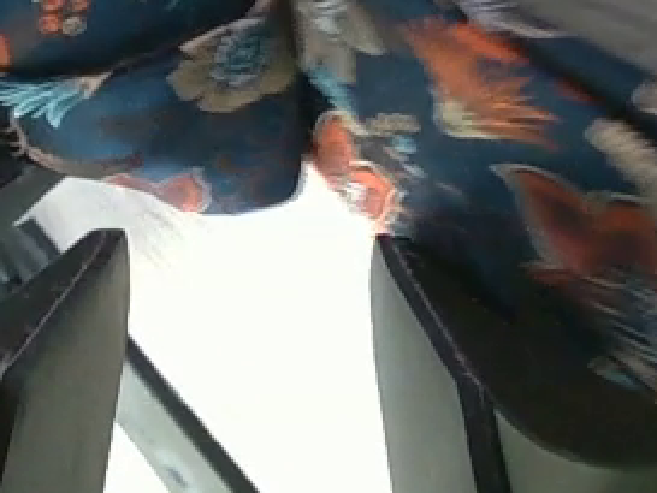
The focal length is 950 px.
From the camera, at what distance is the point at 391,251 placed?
134 mm

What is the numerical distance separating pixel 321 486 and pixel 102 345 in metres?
0.184

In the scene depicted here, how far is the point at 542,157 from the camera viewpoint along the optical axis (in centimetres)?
11.3

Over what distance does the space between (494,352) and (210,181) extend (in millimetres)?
73

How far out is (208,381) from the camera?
0.349 m

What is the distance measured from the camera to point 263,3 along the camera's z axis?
140mm

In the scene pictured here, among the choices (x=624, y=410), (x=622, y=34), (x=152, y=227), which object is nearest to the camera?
(x=624, y=410)

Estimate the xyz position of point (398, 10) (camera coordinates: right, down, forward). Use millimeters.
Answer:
(9, -30, 120)

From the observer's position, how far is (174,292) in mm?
325

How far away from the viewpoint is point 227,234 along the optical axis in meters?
0.250

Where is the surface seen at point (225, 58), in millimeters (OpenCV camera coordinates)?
(-16, -28, 140)

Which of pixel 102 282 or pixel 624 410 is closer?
pixel 624 410

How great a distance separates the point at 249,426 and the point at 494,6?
243 mm

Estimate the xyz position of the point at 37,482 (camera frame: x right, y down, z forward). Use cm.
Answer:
(-2.8, 2.3, 9.3)

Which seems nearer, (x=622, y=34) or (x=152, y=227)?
(x=622, y=34)

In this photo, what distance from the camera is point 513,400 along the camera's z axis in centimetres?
8.3

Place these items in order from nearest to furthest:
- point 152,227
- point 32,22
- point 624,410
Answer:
1. point 624,410
2. point 32,22
3. point 152,227

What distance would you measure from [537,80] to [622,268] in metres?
0.024

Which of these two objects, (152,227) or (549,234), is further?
(152,227)

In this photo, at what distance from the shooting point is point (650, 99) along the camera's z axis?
4.05 inches

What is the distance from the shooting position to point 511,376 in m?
0.090

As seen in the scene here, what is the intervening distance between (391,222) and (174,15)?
1.81 inches

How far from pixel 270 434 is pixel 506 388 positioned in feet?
0.775
